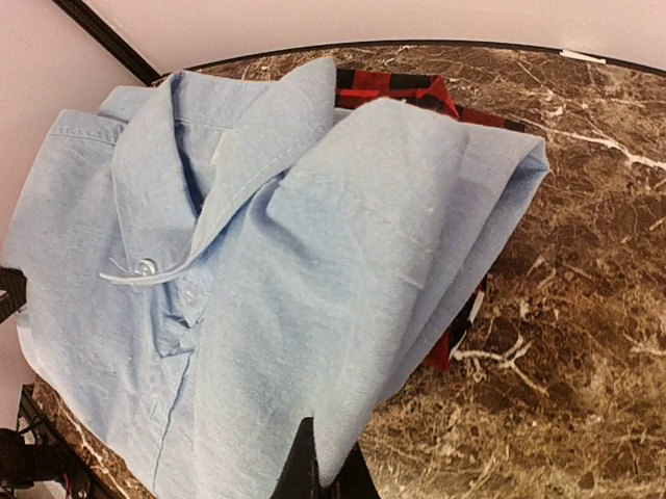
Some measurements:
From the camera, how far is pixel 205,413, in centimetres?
10.0

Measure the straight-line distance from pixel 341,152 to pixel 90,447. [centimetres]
56.4

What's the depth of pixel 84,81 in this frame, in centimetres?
55.1

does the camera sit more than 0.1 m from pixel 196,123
Yes

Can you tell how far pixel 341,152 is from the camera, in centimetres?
9.0

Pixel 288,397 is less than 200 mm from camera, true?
Yes

